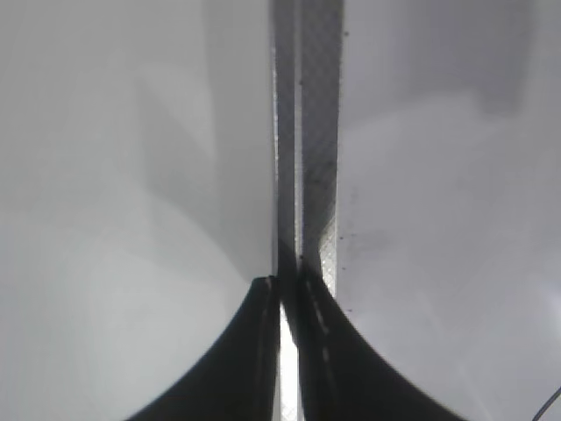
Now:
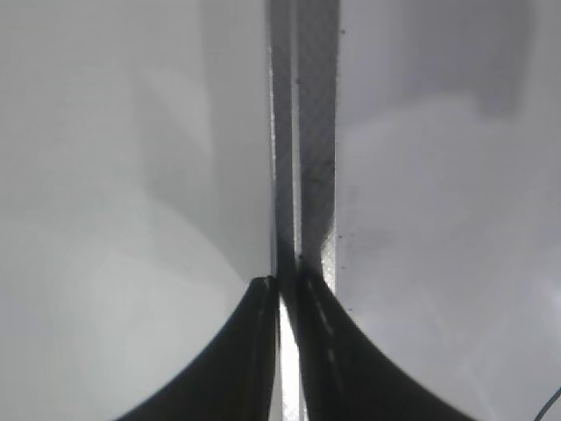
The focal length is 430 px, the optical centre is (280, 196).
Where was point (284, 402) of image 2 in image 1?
[282, 402]
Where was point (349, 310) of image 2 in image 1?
[348, 310]
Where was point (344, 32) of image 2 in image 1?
[347, 33]
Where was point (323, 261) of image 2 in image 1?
[323, 262]
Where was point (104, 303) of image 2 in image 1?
[105, 303]
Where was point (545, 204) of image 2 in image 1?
[544, 206]
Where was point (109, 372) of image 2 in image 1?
[108, 371]
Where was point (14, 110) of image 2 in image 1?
[16, 108]
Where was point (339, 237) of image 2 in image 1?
[340, 238]
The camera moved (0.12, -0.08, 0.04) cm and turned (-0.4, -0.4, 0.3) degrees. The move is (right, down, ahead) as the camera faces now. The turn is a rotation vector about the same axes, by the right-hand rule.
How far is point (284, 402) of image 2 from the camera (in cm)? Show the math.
Same point in image 1: (282, 402)
Lens distortion: small
Corrected for the turn = (282, 402) rotated by (0.4, 0.4, -0.3) degrees = (286, 398)
Parallax in y = 398 - 402 = -4 px, too small to triangulate
Depth by eye ≈ 13.4 cm
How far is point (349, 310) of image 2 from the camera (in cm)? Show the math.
Same point in image 1: (348, 310)
Lens distortion: small
Corrected for the turn = (348, 310) rotated by (0.4, 0.4, -0.3) degrees = (352, 307)
Parallax in x = 352 - 349 = 3 px, too small to triangulate
Depth by eye ≈ 12.4 cm
